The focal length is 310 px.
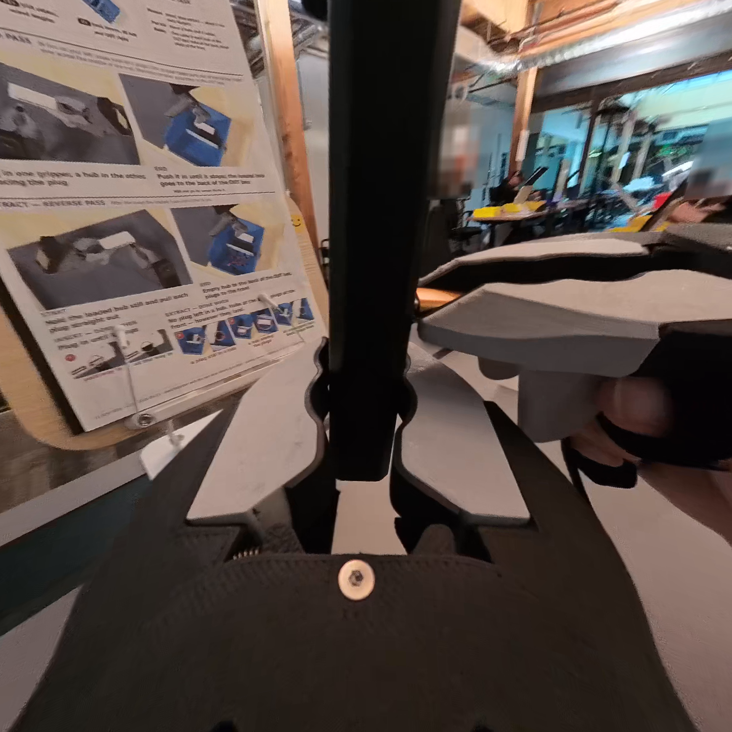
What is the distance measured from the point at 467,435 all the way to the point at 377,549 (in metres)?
0.286

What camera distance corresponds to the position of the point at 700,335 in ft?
0.223

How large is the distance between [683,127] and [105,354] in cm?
772.2

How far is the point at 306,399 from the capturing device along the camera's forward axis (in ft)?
0.306

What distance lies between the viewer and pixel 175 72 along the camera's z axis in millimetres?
320

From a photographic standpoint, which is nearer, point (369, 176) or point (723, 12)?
point (369, 176)

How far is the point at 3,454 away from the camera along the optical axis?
5.162 ft

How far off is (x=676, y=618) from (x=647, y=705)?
34.0 centimetres

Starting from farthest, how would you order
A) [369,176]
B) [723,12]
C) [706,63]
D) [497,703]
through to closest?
[706,63]
[723,12]
[369,176]
[497,703]

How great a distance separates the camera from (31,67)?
0.255 m

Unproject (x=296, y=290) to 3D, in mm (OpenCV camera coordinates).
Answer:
(-95, -103, 418)

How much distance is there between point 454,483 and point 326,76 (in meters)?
6.224

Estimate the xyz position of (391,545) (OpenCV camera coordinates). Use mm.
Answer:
(26, 184, 315)

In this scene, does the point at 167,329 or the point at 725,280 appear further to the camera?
the point at 167,329

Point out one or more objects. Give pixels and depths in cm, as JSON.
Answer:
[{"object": "tall black USB hub", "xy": [380, 198], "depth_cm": 7.1}, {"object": "grey tabletop", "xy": [653, 594], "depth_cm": 26.5}, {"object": "gold plug", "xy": [435, 295], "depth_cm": 10.4}]

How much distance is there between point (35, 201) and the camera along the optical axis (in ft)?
0.850

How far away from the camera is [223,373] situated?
350mm

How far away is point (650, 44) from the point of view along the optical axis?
4.105 metres
